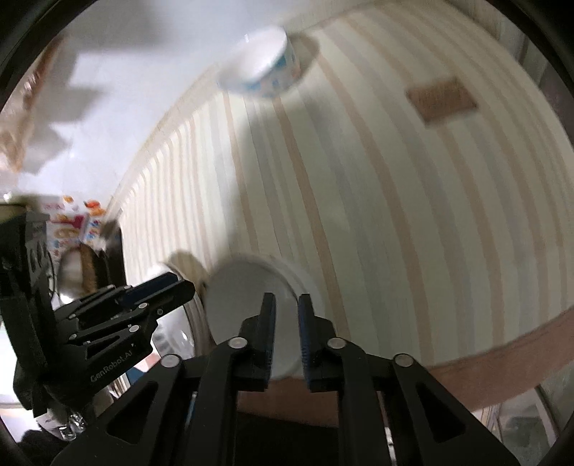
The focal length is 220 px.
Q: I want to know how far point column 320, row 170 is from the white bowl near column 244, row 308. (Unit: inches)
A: 6.2
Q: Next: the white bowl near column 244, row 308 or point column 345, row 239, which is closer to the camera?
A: white bowl near column 244, row 308
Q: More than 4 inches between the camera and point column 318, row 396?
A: Yes.
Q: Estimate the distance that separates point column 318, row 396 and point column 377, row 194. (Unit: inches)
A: 9.5
